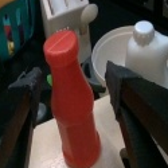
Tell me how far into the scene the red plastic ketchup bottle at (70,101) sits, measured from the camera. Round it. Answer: around 12 centimetres
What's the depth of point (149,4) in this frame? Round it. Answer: around 44 centimetres
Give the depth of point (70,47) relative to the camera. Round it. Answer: around 11 centimetres
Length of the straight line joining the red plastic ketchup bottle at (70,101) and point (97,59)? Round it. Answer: around 21 centimetres
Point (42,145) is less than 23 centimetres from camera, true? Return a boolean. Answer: true
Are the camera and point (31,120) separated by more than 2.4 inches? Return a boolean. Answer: true
